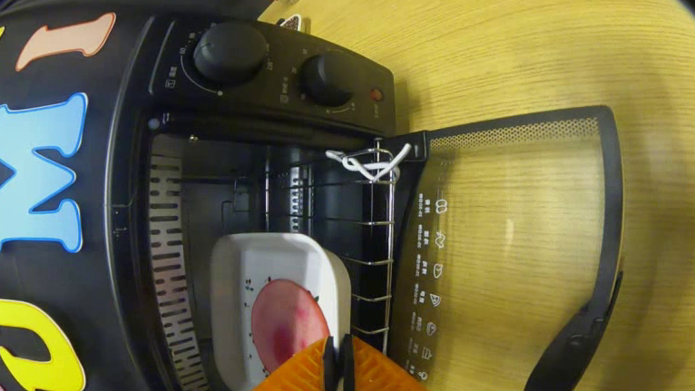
From the lens, the white dish @ (266, 269) is about 195 mm away.
Taking depth into account, the white dish @ (266, 269) and pixel (490, 173) are 165 mm apart.
Measured in 3D, the distance from pixel (530, 327) to pixel (383, 70) is 225 mm.
Measured from the camera, pixel (271, 278) is 188 mm away.
Looking at pixel (272, 386) and pixel (367, 332), the one further back is pixel (367, 332).
In the depth comparison of pixel (383, 70) and pixel (522, 277), the closer one is pixel (522, 277).
